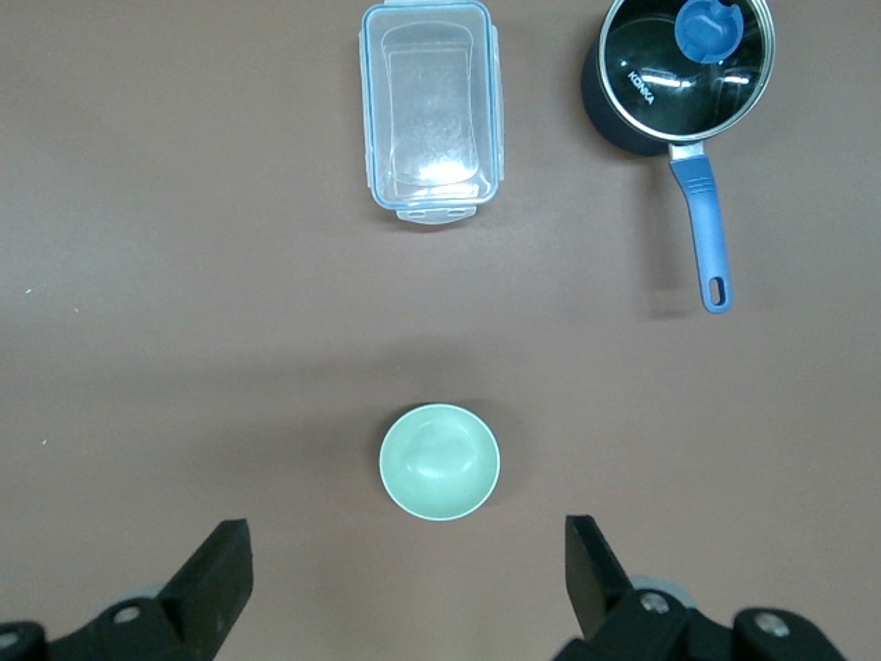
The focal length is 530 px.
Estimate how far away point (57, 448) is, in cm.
64.0
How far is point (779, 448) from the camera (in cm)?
63.8
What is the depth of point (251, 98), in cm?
59.5
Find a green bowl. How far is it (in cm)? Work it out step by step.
Position in the image: (441, 462)
Opposite edges: (379, 462), (500, 462)
Size in the image = 500 - 379 = 121 px
Real size ≈ 13.9 cm
Depth = focal length · real size / size in the image = 530 · 13.9 / 121 = 60.9 cm
